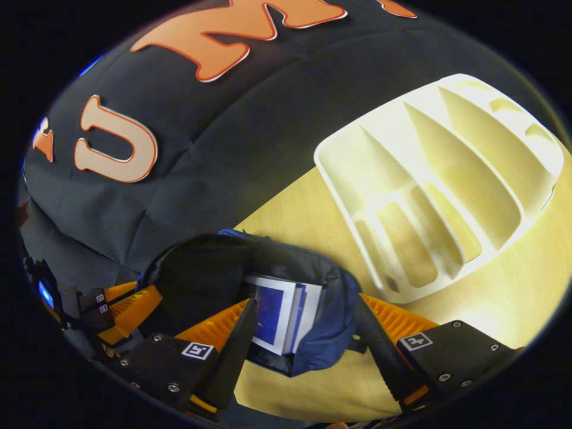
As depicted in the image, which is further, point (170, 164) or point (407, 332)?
point (170, 164)

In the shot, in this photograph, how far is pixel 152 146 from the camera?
1.088ft

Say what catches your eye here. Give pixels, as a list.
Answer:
- books (283,319)
- bookshelf (438,179)

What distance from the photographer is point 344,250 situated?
354 mm

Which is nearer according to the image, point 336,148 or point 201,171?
point 336,148

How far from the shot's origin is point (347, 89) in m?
0.327

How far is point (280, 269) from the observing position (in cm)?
37.3

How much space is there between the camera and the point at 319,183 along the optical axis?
0.476 m

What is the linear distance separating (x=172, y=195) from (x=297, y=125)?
0.367 metres

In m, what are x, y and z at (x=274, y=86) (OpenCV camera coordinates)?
(-0.025, -0.287, 0.304)

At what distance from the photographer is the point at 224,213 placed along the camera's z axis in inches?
20.94

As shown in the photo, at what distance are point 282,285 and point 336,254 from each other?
4.93 inches

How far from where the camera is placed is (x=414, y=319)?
8.3 cm

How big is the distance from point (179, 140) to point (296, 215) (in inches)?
13.79

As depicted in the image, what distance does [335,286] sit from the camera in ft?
0.986

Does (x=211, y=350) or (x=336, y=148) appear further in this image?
(x=336, y=148)

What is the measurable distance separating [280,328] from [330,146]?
1.085ft

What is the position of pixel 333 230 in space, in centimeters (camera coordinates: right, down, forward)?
(9.9, 3.8, 39.3)
